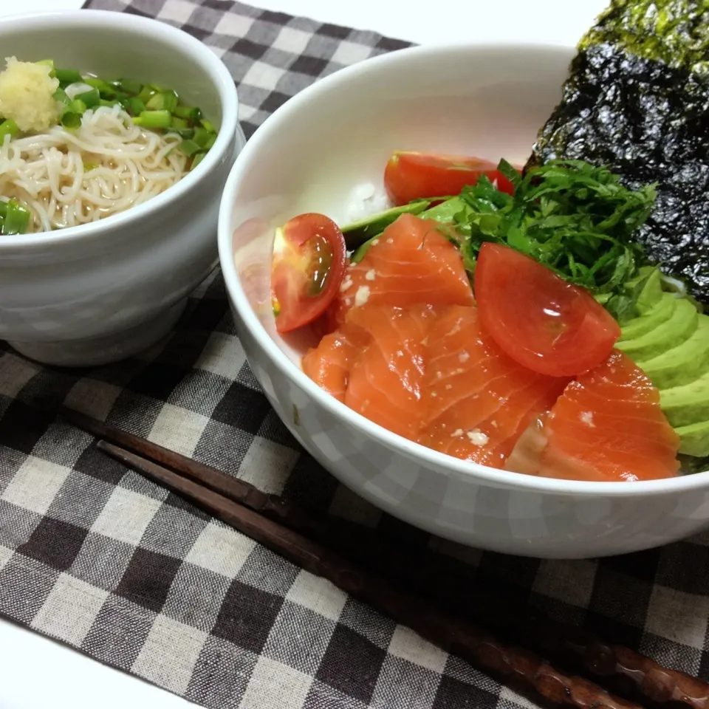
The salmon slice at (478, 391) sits 11.7 inches from the camera.
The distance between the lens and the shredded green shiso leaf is 12.9 inches.
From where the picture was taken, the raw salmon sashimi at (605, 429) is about 11.5 inches away.
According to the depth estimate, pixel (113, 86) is 15.5 inches from the camera.
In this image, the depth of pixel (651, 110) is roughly 13.9 inches.
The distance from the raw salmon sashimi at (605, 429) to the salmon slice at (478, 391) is 1.4 inches.
